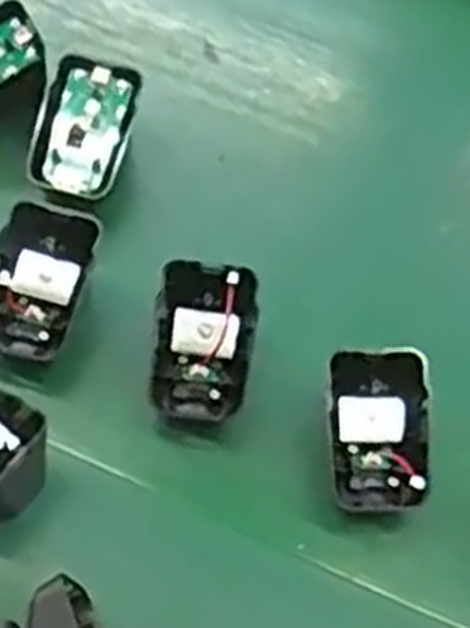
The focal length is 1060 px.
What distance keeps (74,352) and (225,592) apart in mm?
138

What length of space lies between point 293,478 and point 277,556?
0.136ft

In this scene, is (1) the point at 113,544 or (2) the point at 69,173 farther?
(2) the point at 69,173

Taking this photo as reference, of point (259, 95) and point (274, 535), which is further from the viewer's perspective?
point (259, 95)

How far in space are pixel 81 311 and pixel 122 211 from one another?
64 mm

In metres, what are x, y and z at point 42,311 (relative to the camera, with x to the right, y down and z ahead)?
(-0.087, -0.001, 0.483)

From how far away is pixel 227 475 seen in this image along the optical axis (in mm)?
470

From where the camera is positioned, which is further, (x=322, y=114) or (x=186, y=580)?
(x=322, y=114)

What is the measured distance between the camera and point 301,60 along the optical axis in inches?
24.00

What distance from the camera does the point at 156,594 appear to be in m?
0.437

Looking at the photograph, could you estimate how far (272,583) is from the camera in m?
0.439

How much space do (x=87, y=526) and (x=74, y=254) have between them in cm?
12.5

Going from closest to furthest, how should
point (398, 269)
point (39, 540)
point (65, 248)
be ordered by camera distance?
point (39, 540)
point (65, 248)
point (398, 269)

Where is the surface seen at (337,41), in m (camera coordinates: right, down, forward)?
(0.057, -0.151, 0.623)

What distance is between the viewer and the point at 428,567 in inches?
17.80

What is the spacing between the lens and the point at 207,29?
62.0 cm

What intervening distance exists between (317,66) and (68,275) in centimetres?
20.6

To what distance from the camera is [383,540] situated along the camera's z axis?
45.5 centimetres

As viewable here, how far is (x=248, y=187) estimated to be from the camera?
56.0 cm

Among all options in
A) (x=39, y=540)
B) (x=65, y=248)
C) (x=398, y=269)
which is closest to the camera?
(x=39, y=540)

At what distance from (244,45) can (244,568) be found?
308 mm

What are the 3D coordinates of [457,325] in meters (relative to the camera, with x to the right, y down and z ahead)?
(0.109, 0.006, 0.527)

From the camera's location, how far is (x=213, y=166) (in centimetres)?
56.4
